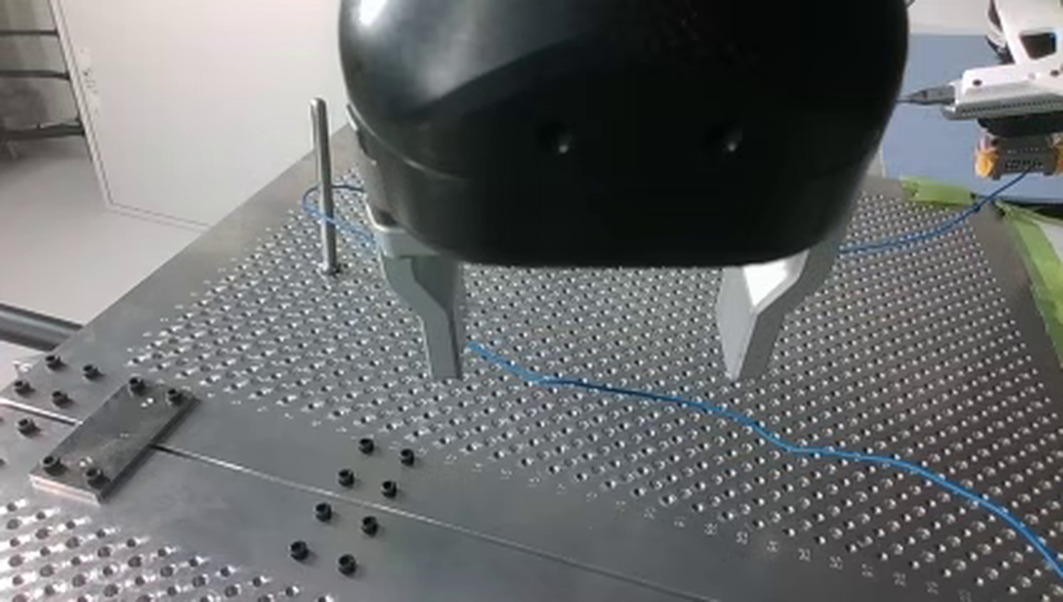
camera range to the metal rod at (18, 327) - 62.9cm
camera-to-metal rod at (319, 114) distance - 60.6cm
